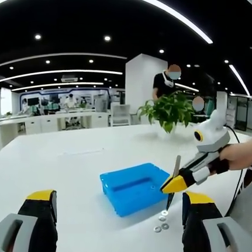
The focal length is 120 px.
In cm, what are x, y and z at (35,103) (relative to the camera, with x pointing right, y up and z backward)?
(-410.5, 108.8, -446.2)

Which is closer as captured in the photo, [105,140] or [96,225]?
[96,225]

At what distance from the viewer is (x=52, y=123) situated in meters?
2.359

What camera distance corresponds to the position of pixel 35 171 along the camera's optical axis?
0.353m

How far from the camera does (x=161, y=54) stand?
10.946 feet

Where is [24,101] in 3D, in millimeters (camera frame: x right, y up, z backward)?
(-4775, 1232, -4294)

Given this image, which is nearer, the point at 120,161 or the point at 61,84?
the point at 120,161

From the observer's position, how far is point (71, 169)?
408 millimetres

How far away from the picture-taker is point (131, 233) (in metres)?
0.170

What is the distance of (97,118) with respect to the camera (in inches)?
114.90

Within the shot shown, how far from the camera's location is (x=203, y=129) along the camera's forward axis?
0.705ft

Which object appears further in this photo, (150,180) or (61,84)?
(61,84)

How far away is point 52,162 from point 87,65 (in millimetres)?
5061

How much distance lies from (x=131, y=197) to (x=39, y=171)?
34.9 centimetres

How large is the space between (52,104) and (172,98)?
5.547 meters

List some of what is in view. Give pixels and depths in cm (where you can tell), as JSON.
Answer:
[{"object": "container", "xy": [134, 186], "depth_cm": 32.4}, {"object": "tweezers", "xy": [169, 200]}, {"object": "potted plant", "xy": [170, 109], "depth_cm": 71.2}]

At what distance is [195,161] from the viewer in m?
0.238

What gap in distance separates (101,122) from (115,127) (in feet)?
5.831
